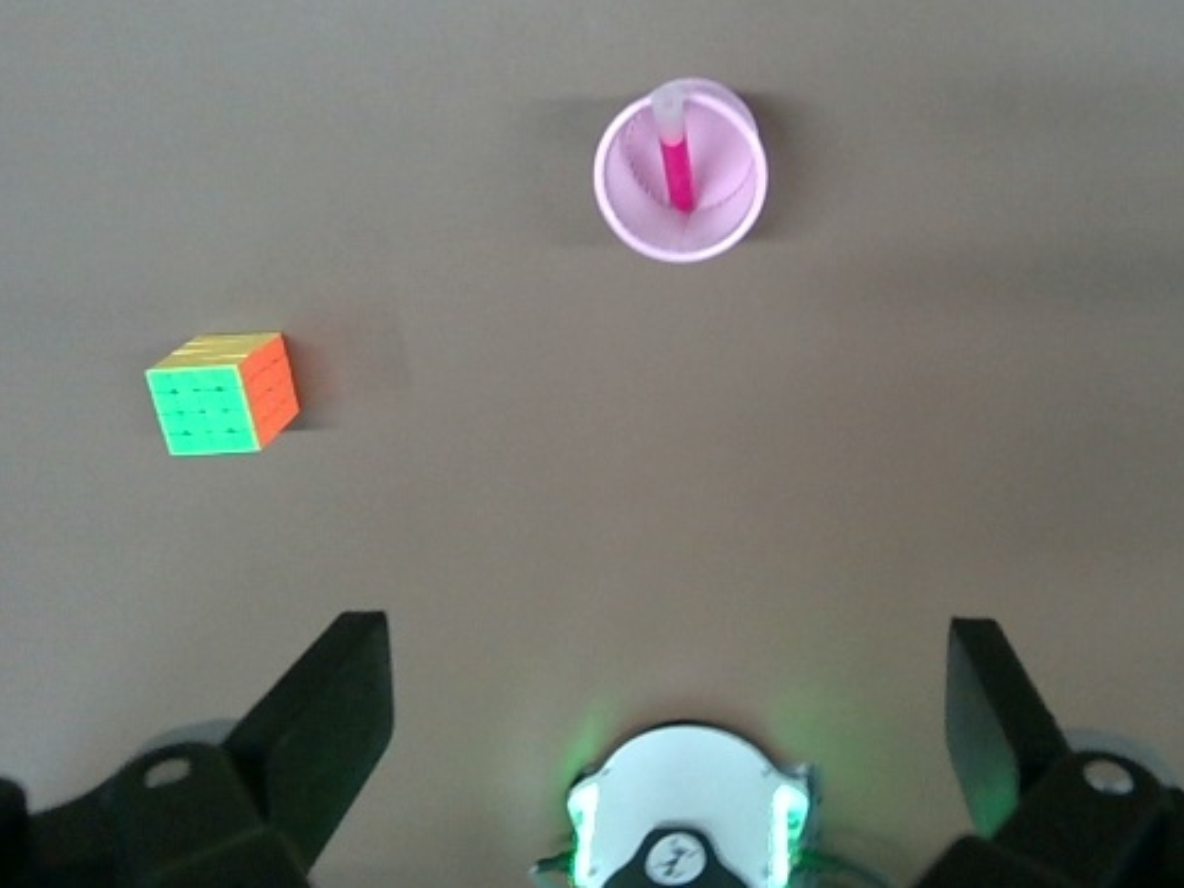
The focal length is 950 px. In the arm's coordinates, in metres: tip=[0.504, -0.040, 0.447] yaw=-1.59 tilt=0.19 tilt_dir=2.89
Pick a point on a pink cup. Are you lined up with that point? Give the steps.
Pink cup: pixel (717, 143)
Where the gripper would land: (743, 226)
Gap right in the image ≈ -0.014 m
Gap up in the image ≈ 0.054 m
Image right, in the arm's axes = (cos(yaw), sin(yaw)) = (cos(-1.59), sin(-1.59)) = (-0.019, -1.000)
Image up, in the arm's axes = (-sin(yaw), cos(yaw)) = (1.000, -0.019)
Move = gap right × image right + gap up × image up = -0.014 × (-0.019, -1.000) + 0.054 × (1.000, -0.019) = (0.054, 0.013) m
Goal = tip + move = (0.504, -0.040) + (0.054, 0.013) = (0.558, -0.027) m
Length of the move = √(0.054² + 0.013²) = 0.056 m
Lined up (within 0.02 m)? 0.056 ≥ 0.02, so no
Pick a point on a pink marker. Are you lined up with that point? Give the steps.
Pink marker: pixel (669, 99)
Where the gripper would land: (743, 226)
Gap right in the image ≈ -0.033 m
Gap up in the image ≈ 0.083 m
Image right, in the arm's axes = (cos(yaw), sin(yaw)) = (cos(-1.59), sin(-1.59)) = (-0.019, -1.000)
Image up, in the arm's axes = (-sin(yaw), cos(yaw)) = (1.000, -0.019)
Move = gap right × image right + gap up × image up = -0.033 × (-0.019, -1.000) + 0.083 × (1.000, -0.019) = (0.084, 0.031) m
Goal = tip + move = (0.504, -0.040) + (0.084, 0.031) = (0.588, -0.009) m
Length of the move = √(0.084² + 0.031²) = 0.090 m
Lined up (within 0.02 m)? 0.090 ≥ 0.02, so no
